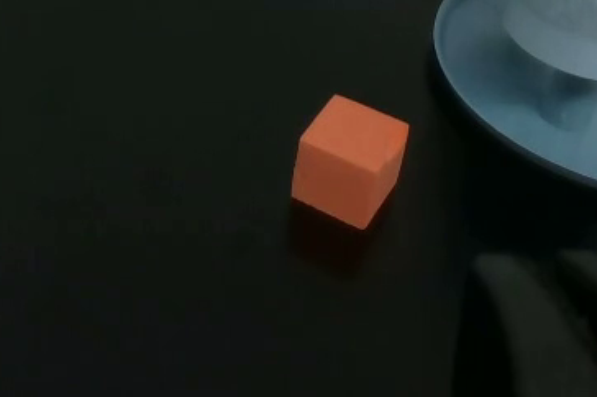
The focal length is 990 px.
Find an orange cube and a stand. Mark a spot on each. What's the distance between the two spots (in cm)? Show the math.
Orange cube: at (353, 161), depth: about 42.4 cm
Stand: at (486, 95), depth: about 50.3 cm
Offset in the image plane: about 8.6 cm
Depth offset = 50.3 - 42.4 = 7.9 cm
Total distance = sqrt(offset in the image plane^2 + depth offset^2) = sqrt(8.6^2 + 7.9^2) = 11.7 cm
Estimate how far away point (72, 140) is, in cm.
47.9
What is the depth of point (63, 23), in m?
0.552
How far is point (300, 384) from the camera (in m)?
0.378
